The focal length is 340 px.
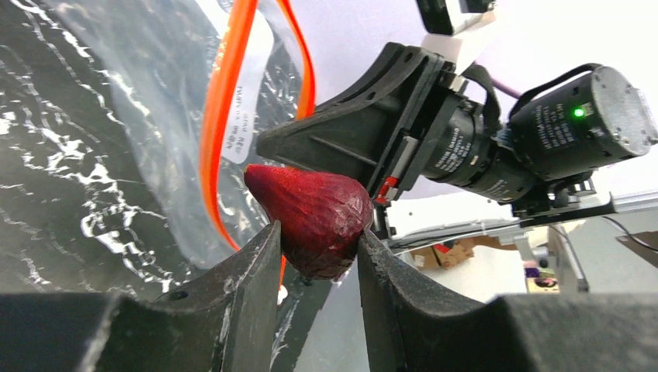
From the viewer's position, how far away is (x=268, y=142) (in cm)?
21.7

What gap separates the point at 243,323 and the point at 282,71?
650mm

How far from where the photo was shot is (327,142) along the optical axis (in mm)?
221

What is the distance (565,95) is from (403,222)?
1.180ft

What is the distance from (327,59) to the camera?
72.7cm

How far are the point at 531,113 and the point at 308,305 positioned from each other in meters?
0.450

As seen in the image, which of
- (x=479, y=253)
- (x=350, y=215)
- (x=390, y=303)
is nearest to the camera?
(x=390, y=303)

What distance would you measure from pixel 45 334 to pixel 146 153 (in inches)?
15.62

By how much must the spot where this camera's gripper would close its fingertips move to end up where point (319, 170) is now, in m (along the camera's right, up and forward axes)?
(-0.001, 0.032, 0.080)

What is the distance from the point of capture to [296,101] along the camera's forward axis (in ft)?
2.240

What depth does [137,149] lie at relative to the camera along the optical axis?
1.229 feet

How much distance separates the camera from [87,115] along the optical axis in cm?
33.7

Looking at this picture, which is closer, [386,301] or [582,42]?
[386,301]

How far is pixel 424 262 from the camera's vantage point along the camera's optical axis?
3094 mm

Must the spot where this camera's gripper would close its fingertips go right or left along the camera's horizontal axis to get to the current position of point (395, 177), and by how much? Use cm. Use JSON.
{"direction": "right", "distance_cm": 5.0}

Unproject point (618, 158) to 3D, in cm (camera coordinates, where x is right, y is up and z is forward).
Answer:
(16.7, 1.7, 18.7)

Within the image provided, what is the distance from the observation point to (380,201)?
0.229 meters

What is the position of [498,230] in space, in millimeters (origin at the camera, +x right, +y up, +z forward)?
(398, -94, 757)

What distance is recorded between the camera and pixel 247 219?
0.493 m

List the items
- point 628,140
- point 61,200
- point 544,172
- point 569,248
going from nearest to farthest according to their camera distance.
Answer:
point 628,140 → point 544,172 → point 61,200 → point 569,248

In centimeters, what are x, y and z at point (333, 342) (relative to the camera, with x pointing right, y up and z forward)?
(1.8, -27.4, 59.7)

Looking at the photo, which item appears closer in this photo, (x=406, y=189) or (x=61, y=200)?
(x=406, y=189)

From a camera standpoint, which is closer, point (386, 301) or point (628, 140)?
point (386, 301)

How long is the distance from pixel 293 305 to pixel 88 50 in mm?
428

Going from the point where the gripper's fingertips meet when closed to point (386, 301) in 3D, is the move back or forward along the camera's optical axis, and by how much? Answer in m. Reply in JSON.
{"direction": "back", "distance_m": 0.077}

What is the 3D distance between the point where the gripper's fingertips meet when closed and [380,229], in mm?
407

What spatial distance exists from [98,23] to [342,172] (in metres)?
0.346
